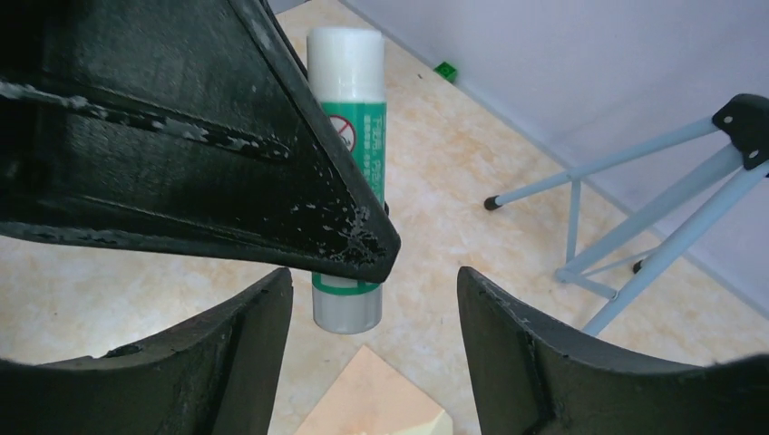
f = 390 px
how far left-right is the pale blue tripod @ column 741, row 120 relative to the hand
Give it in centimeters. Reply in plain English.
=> 25.8 centimetres right or so.
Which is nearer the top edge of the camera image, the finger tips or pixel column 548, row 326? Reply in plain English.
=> The finger tips are closer to the top edge than pixel column 548, row 326.
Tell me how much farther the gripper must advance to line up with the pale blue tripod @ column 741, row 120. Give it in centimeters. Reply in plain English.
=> About 15.2 centimetres, forward only.
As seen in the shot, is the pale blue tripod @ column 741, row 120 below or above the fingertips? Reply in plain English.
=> The pale blue tripod @ column 741, row 120 appears above the fingertips in the shot.
